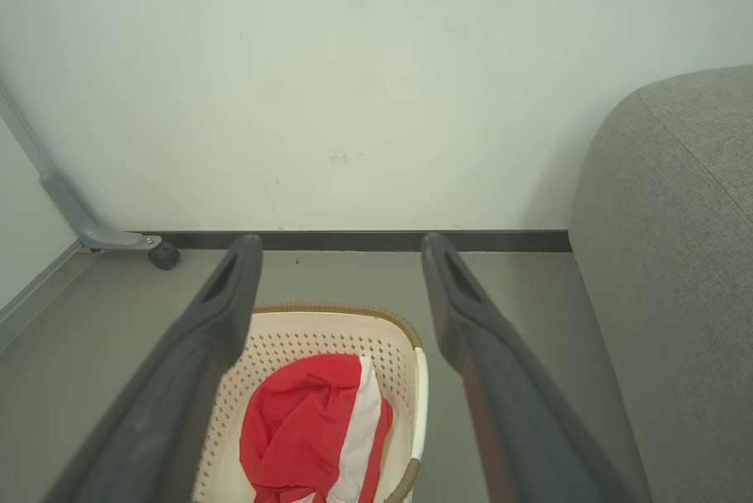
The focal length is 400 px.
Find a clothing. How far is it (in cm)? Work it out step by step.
Position in the image: (312, 425)
Edge pixels: (242, 427), (390, 427)
Span in pixels = 390 - 242 = 148 px
Actual span: about 19.4 cm
Depth = focal length * actual span / span in pixels = 400 * 19.4 / 148 = 52.4 cm
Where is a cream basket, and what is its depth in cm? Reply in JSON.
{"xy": [317, 329], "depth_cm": 51.8}
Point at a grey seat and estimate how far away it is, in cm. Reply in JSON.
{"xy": [737, 255], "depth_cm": 25.2}
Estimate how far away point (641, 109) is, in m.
0.411
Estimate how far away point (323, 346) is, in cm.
53.3
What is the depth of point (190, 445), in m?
0.068
